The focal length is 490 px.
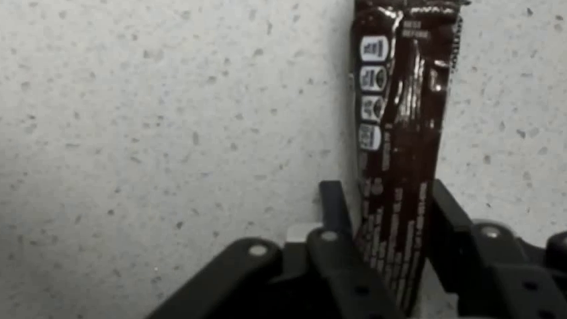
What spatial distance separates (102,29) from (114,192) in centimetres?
5.7

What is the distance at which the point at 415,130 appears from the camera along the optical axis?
13.6 centimetres

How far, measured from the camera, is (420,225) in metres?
0.147

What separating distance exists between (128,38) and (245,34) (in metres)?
0.039

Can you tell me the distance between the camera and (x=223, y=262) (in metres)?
0.116

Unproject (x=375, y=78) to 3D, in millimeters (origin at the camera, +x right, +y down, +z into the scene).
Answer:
(25, -22, 135)

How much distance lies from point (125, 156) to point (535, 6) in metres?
0.146

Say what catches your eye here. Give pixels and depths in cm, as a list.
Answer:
- dark brown wrapped bar [406,78]: 13.2 cm

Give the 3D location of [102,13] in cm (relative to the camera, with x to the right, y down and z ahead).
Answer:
(-6.0, -4.8, 16.5)

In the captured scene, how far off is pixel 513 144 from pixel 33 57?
0.167m

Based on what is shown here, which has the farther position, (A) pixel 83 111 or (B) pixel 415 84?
(A) pixel 83 111

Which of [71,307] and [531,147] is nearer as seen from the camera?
[531,147]

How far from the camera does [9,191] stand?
0.182m

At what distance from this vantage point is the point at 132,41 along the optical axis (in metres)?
0.167

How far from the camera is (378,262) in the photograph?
151mm

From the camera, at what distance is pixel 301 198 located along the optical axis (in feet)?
0.582

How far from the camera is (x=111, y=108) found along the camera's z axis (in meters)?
0.173
